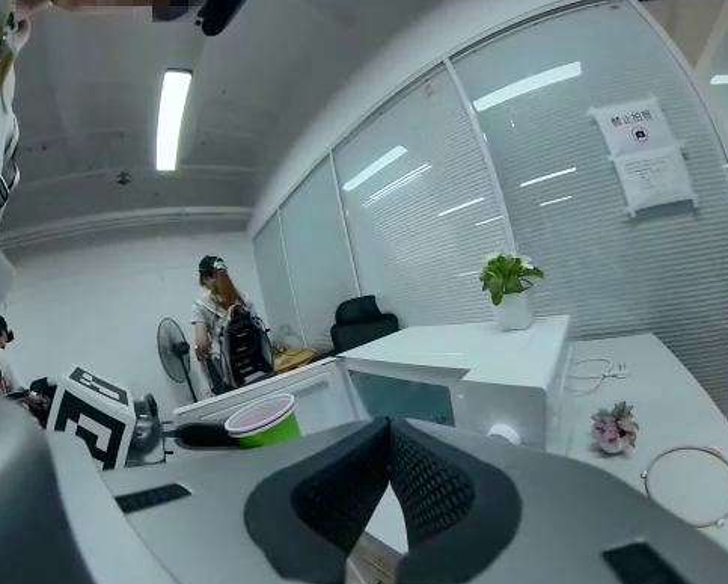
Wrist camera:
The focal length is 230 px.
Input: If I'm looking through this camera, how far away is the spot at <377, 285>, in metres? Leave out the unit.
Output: 1.639
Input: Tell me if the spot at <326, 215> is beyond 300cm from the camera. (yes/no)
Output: no
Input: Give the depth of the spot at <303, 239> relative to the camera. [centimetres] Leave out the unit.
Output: 227.3
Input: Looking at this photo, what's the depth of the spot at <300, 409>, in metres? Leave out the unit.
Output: 0.470
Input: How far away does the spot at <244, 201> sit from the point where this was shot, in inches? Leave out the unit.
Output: 131.1
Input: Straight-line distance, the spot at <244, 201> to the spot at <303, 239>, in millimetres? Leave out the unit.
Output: 1893
